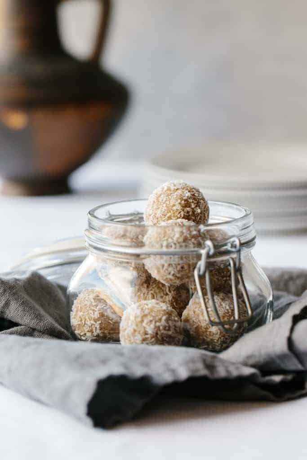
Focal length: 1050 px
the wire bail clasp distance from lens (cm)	53.9
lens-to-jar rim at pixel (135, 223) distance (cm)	59.3
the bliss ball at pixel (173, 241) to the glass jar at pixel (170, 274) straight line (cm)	1.7
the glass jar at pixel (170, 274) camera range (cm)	54.3
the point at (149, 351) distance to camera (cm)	50.8
